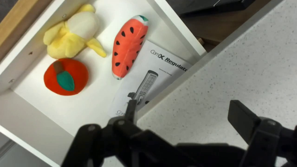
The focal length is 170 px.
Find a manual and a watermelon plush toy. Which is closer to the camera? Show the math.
Manual: at (148, 80), depth ≈ 39.8 cm
Watermelon plush toy: at (129, 47), depth ≈ 33.0 cm
Depths: 33.0 < 39.8
Closer to the camera: watermelon plush toy
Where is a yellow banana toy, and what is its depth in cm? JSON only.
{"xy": [83, 25], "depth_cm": 31.1}
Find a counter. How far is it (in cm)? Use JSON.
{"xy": [208, 78], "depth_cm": 23.7}
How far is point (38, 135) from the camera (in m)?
0.378
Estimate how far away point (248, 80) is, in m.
0.240
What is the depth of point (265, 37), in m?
0.219
